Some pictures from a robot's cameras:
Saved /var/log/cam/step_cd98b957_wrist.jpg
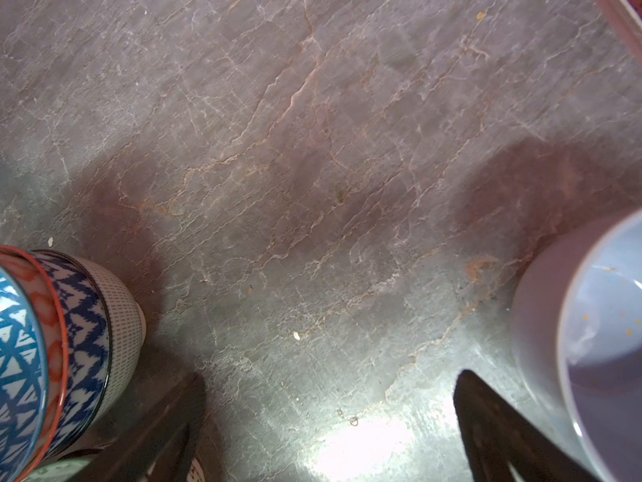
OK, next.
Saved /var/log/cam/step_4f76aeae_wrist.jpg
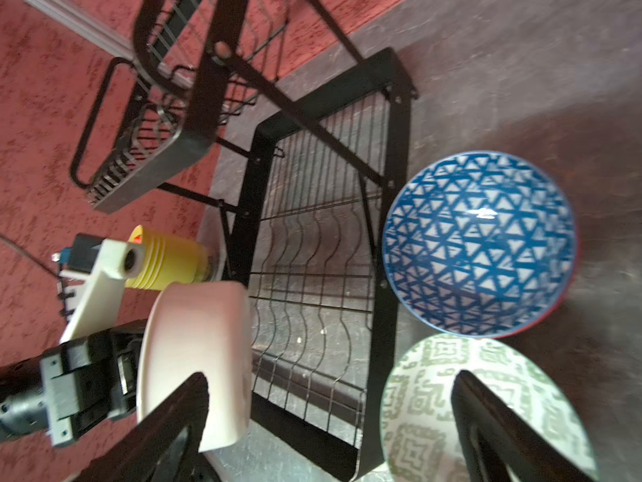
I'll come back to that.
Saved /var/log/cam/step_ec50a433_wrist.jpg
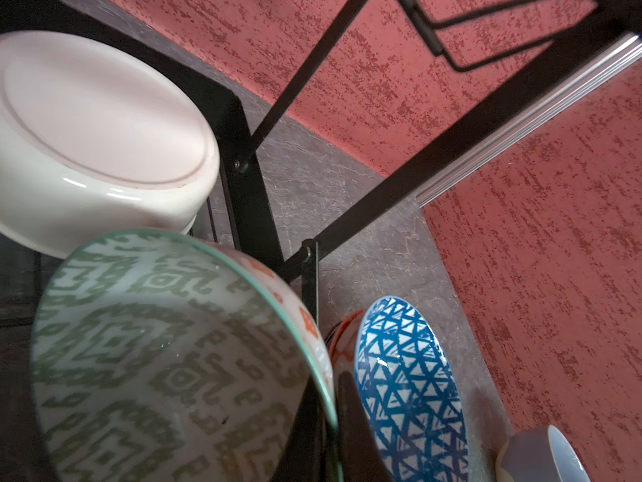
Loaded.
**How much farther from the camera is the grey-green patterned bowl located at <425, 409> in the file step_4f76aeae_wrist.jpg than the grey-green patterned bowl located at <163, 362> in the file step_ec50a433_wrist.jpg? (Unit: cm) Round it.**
9cm.

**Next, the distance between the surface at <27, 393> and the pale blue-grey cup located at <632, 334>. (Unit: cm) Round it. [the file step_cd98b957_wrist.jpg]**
30cm.

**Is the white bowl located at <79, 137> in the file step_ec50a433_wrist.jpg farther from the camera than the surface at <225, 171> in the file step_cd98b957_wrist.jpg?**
No.

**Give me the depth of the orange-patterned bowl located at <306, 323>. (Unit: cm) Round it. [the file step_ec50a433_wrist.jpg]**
7cm.

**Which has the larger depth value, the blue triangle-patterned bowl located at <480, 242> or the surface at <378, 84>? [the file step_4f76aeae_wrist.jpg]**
The surface at <378, 84>.

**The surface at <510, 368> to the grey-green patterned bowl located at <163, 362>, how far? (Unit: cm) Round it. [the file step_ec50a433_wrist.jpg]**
60cm.

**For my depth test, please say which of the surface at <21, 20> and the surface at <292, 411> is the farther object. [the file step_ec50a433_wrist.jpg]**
The surface at <21, 20>.

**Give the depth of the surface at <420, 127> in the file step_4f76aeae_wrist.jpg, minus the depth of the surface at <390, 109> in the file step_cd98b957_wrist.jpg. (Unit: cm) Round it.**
14cm.

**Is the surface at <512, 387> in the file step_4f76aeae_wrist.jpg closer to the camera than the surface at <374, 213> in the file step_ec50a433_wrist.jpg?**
No.

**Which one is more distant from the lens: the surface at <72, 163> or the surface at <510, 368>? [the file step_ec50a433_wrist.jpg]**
The surface at <510, 368>.

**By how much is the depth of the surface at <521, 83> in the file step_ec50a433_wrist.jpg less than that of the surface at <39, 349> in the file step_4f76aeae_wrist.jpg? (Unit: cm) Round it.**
50cm.

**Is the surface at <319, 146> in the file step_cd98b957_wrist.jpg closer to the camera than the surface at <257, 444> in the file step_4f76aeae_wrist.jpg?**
Yes.

